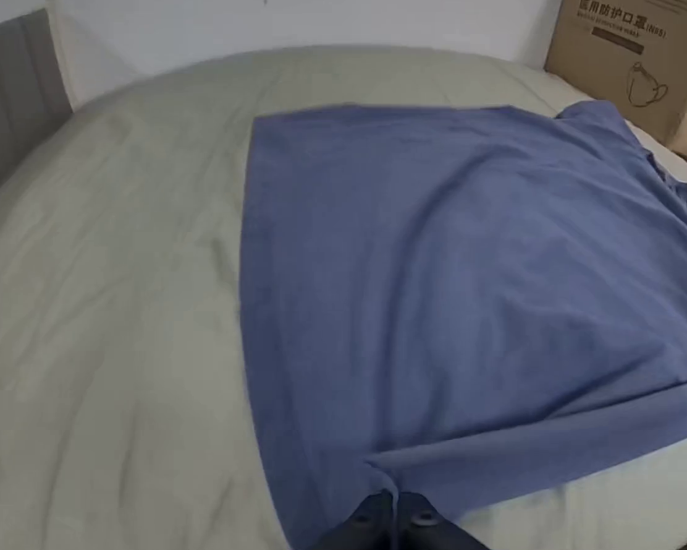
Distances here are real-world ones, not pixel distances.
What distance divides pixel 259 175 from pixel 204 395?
21.4 cm

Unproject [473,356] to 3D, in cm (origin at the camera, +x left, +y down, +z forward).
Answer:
(-7.2, 4.4, 18.1)

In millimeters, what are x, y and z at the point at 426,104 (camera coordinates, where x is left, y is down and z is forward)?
(-111, -254, 476)

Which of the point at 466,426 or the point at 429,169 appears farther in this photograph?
the point at 429,169

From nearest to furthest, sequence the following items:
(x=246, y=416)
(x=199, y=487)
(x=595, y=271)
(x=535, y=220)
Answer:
1. (x=199, y=487)
2. (x=246, y=416)
3. (x=595, y=271)
4. (x=535, y=220)

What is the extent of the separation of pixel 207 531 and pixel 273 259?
0.168 metres

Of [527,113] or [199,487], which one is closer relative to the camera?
[199,487]

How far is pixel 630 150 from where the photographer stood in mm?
396

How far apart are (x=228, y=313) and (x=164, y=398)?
6.3 centimetres

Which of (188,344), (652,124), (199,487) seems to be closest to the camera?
(199,487)

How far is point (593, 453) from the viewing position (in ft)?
0.446

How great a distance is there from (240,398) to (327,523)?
0.077 meters

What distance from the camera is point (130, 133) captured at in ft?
1.543

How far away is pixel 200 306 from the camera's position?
8.39 inches

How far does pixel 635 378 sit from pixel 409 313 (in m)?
0.154

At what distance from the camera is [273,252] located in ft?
0.793

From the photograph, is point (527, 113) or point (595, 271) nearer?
point (595, 271)

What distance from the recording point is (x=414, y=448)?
14.5 cm

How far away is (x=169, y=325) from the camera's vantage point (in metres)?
0.204

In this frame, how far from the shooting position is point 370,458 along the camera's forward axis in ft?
0.475

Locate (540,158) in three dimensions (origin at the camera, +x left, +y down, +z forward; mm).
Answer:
(-226, -151, 368)

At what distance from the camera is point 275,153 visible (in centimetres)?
35.1

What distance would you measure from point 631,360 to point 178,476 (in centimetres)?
27.6
